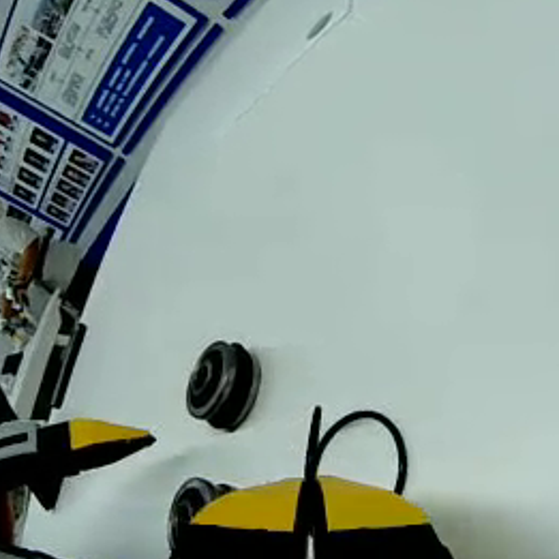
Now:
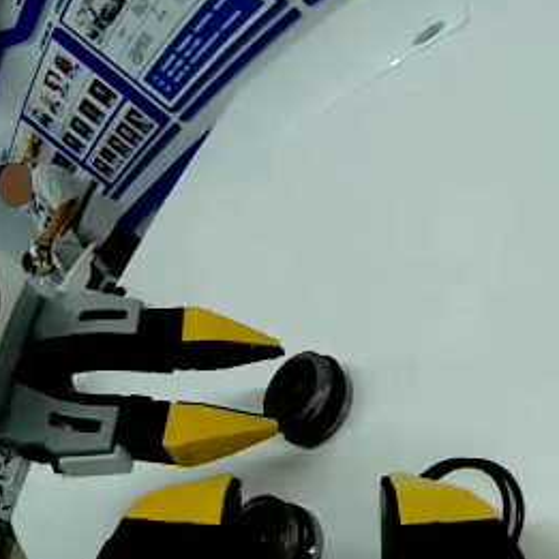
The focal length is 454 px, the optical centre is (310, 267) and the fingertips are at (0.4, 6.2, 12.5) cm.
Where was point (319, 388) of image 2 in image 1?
[225, 372]
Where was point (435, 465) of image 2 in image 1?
[333, 424]
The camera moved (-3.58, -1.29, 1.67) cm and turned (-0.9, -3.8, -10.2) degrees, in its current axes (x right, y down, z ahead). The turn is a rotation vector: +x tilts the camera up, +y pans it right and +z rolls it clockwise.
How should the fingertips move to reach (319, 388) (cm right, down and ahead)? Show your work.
Same point in image 1: (225, 372)
Lens distortion: small
Corrected for the turn = (225, 372) rotated by (0.9, 3.8, 10.2) degrees = (240, 350)
Parallax in x = 240 - 319 = -79 px
Pixels from centre = 240 - 310 = -70 px
Depth = (focal length * move right - pixels from centre * move ahead) / parallax = (454 * (-3.58) - (-70) * 1.67) / (-79) = (-1625.32 - (-116.9)) / (-79) = -1508.42 / (-79) = 19.1 cm
Right of the camera = (x - centre x) * depth / focal length = (319 - 310) * 19.1 / 454 = 0.4 cm
Down from the camera = (y - centre y) * depth / focal length = (388 - 267) * 19.1 / 454 = 5.1 cm
Offset = (right, down, depth) - fingertips = (0.4, 5.1, 19.1) - (0.4, 6.2, 12.5) = (0.0, -1.1, 6.6) cm
Between the fingers? no
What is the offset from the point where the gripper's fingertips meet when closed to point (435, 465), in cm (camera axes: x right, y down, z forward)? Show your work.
Same point in image 1: (333, 424)
Lens distortion: too large to triangulate
Depth by eye: about 14.5 cm
Right of the camera: about 4.4 cm
Down from the camera: about 7.0 cm
Offset = (right, down, depth) - fingertips = (4.4, 7.0, 14.5) - (0.4, 6.2, 12.5) = (4.0, 0.8, 2.0) cm
Between the fingers? no
